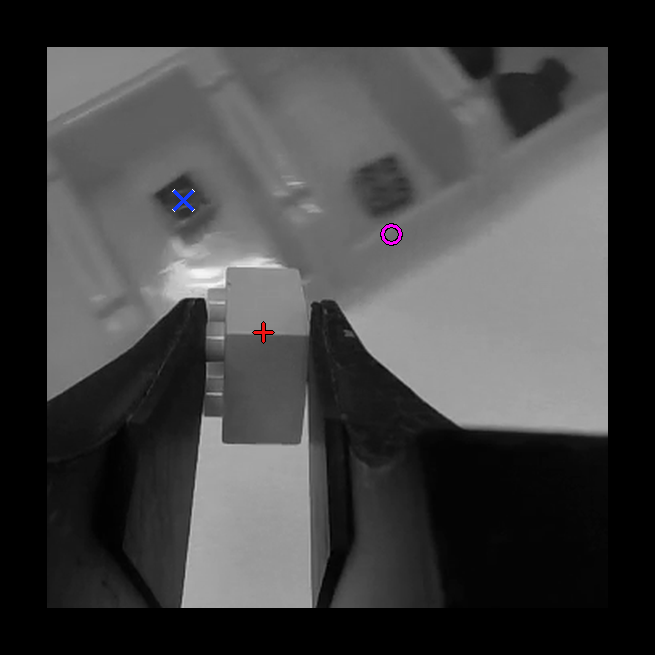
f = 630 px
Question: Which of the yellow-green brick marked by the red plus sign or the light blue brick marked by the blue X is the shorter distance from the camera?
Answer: The yellow-green brick.

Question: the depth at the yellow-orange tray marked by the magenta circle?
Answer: ~39.3 cm.

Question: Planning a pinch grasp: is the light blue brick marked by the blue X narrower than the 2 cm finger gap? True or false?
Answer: False.

